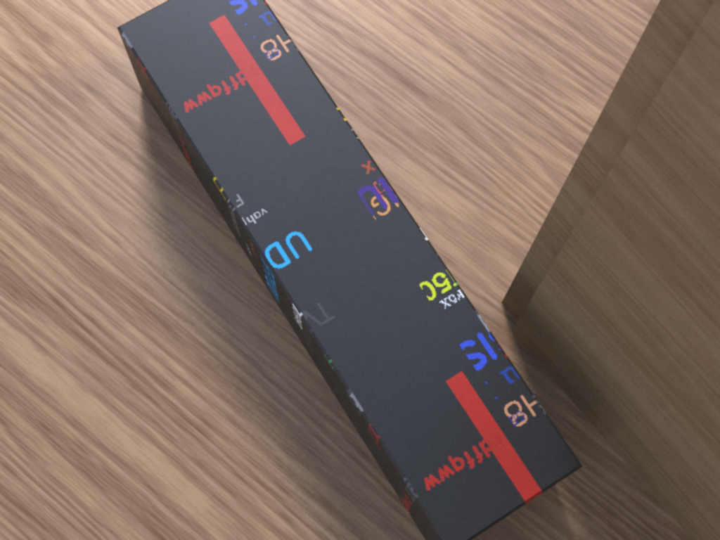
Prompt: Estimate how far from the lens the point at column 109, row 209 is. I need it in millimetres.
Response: 351

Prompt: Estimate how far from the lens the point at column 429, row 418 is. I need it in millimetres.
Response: 292

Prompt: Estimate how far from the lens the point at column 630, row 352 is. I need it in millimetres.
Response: 269

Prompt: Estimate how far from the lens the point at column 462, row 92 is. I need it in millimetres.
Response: 365

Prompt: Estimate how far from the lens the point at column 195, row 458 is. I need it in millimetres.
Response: 329

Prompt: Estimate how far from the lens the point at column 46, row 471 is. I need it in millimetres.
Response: 327

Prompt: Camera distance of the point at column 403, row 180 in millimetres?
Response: 356

